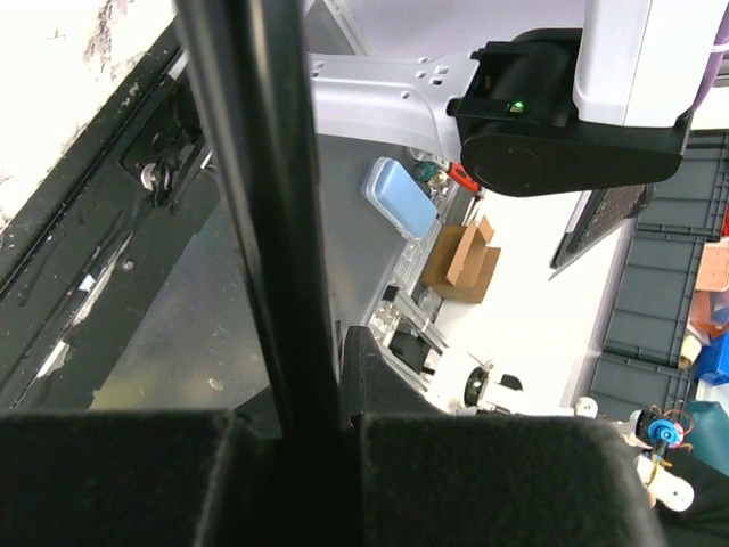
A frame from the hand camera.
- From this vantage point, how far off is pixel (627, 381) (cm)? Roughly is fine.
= 189
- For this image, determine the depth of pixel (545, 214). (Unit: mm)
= 2512
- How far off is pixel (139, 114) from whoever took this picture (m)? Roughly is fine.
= 0.46
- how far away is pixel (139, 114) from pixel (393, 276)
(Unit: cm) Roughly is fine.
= 52
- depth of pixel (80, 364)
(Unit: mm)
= 449
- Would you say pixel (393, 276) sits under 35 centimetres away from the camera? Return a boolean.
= false
